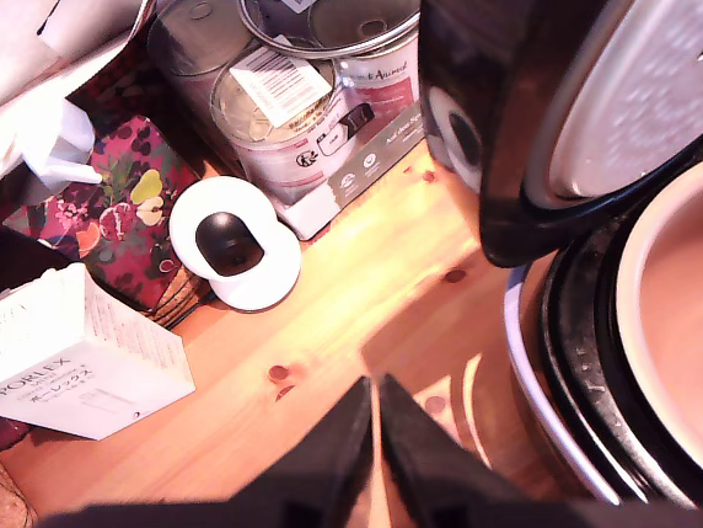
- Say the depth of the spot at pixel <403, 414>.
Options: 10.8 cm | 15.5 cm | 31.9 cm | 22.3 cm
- 10.8 cm
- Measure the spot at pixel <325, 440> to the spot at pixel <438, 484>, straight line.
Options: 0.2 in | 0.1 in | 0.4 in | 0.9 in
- 0.9 in
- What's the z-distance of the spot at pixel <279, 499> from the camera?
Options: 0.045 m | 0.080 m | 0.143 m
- 0.080 m
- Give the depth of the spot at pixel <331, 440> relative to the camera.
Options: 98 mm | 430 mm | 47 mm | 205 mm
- 98 mm
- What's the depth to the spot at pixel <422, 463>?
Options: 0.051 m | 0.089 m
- 0.089 m
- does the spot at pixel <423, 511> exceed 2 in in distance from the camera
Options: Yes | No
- Yes
